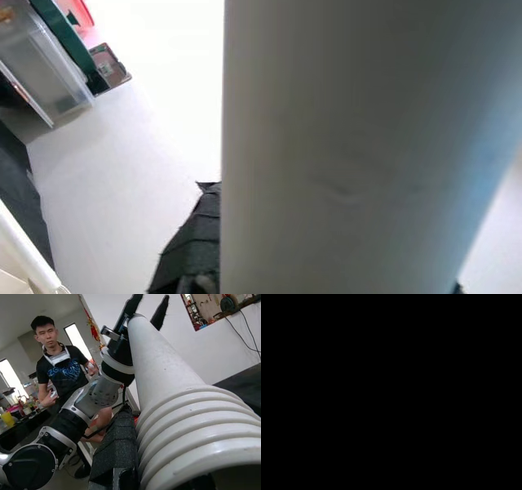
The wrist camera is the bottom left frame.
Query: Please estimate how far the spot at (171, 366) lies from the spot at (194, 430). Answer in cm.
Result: Approximately 4.5cm.
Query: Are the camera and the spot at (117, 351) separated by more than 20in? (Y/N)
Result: N.
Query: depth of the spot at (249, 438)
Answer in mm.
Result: Approximately 62mm.
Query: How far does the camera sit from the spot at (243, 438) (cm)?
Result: Approximately 6.2cm.
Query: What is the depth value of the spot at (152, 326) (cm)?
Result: Approximately 19.6cm.
